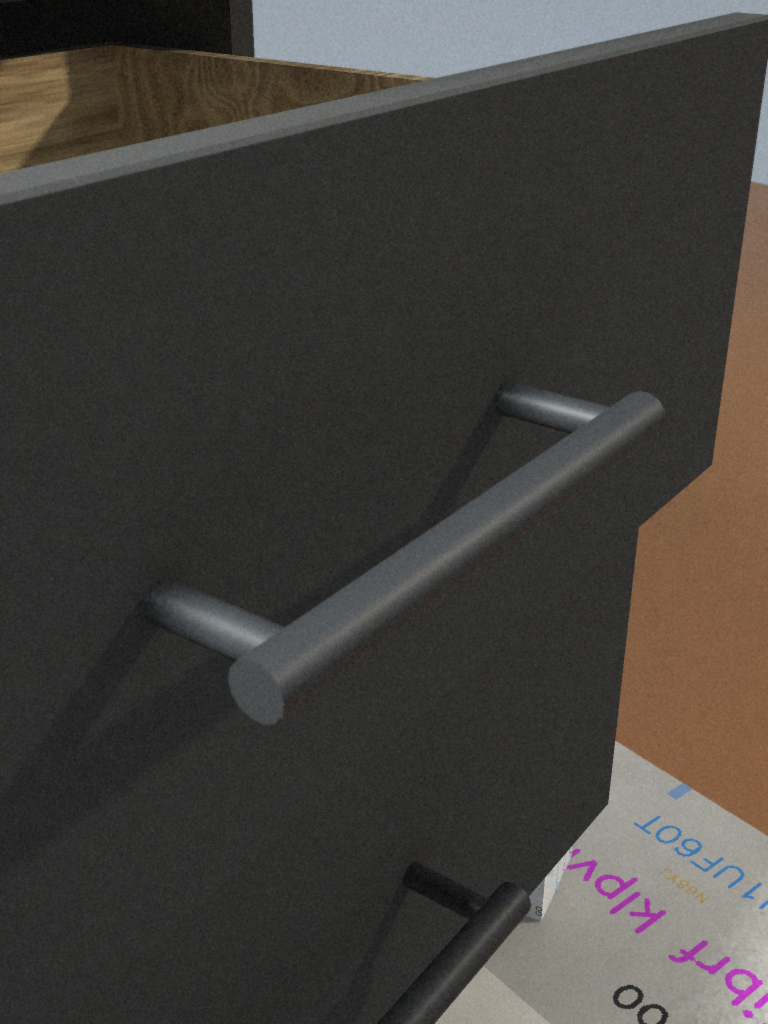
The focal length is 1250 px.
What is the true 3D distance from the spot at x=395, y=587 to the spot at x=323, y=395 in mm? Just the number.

45

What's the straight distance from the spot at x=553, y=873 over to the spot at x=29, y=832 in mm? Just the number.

530

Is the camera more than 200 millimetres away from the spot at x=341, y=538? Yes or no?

yes

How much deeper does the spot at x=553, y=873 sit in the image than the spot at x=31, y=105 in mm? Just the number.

209

